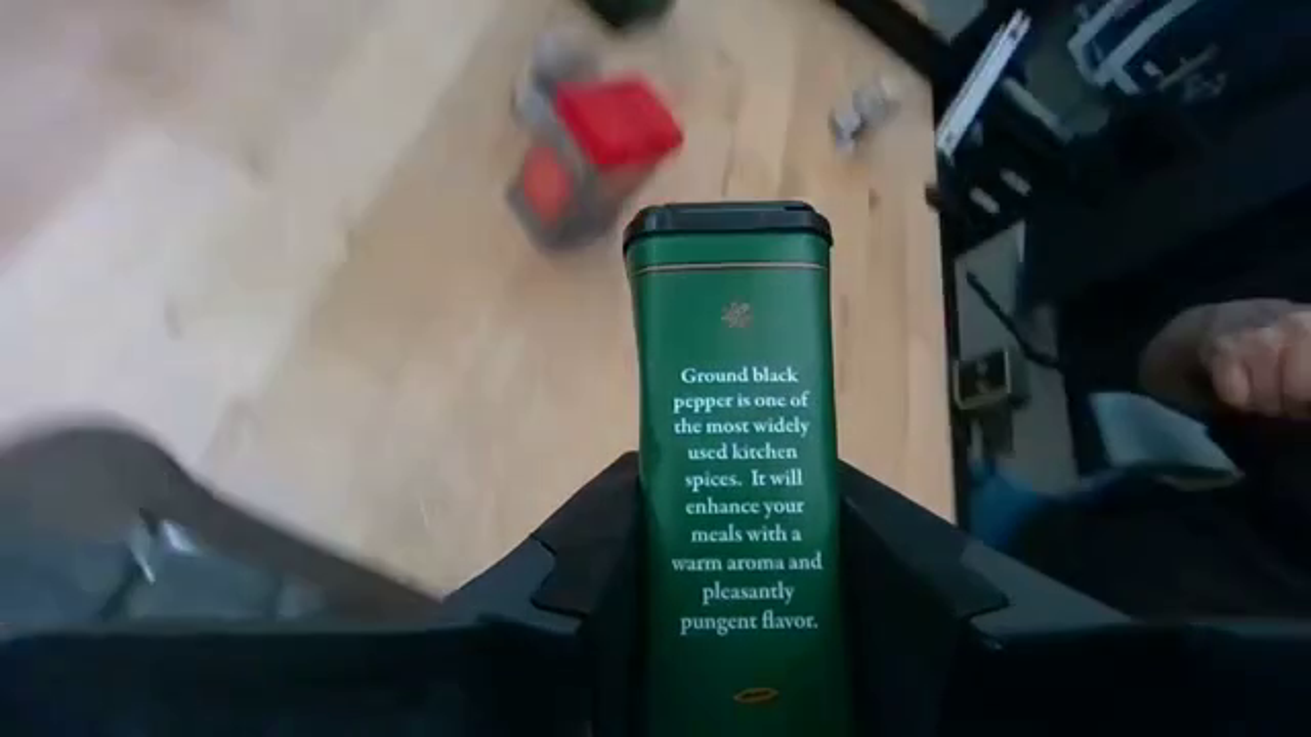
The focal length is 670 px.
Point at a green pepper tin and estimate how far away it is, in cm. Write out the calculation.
Location: (726, 258)
Edges: (642, 475), (836, 467)
Apparent span = √((836 - 642)² + (475 - 467)²) = 194 px
Real span ≈ 2.5 cm
Depth = focal length · real span / apparent span = 670 · 2.5 / 194 = 8.6 cm
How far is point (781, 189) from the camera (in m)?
0.51
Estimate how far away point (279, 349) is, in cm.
27.7
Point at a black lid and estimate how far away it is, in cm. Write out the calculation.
Location: (785, 215)
Edges: (625, 229), (825, 221)
Apparent span = √((825 - 625)² + (229 - 221)²) = 200 px
Real span ≈ 2.9 cm
Depth = focal length · real span / apparent span = 670 · 2.9 / 200 = 9.7 cm
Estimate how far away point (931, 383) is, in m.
0.51
